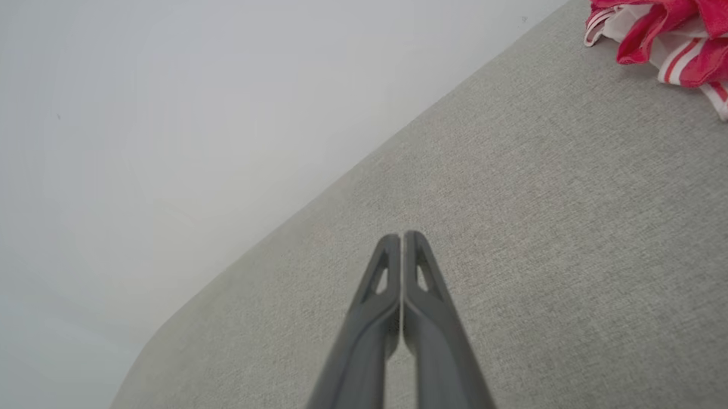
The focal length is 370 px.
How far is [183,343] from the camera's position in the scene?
19.89 inches

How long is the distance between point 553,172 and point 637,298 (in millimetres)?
89

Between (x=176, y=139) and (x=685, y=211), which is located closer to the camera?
(x=685, y=211)

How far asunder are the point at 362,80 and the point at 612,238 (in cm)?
41.2

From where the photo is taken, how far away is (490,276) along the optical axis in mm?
209

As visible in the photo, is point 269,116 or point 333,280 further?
point 269,116

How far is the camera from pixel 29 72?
0.49 metres

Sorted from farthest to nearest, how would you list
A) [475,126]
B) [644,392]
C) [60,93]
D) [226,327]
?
[60,93]
[226,327]
[475,126]
[644,392]

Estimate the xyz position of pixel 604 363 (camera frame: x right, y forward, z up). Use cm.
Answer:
(10.0, 15.0, -6.6)

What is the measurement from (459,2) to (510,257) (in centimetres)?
40.4

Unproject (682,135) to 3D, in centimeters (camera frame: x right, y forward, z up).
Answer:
(16.3, 17.4, 3.5)

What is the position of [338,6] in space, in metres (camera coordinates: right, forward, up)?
(-0.033, 0.467, 0.256)

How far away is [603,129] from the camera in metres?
0.21

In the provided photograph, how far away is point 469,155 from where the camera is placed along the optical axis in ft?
0.95

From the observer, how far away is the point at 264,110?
0.53m

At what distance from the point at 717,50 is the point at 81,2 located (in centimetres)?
61.7

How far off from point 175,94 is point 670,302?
56.8 centimetres

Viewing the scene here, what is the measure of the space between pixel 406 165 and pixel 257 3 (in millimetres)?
299

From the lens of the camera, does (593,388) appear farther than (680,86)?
No

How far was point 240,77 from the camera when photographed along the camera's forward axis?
0.51m

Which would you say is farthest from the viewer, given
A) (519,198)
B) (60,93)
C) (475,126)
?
(60,93)

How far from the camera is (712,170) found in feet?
0.51

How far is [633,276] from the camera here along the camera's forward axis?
0.16 metres
